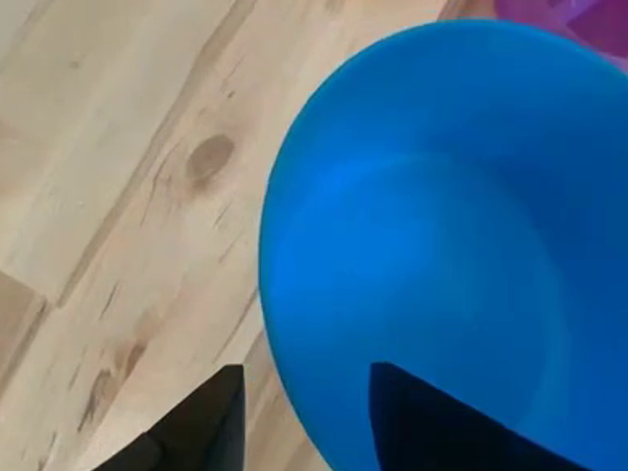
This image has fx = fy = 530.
The approach depth from the fingertips to the blue bowl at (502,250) is about 57 mm.
In this camera frame, the fingers aim at the blue bowl once they move up.
Seen from the wrist camera, the blue bowl is offset from the fingertips by 60 mm to the right.
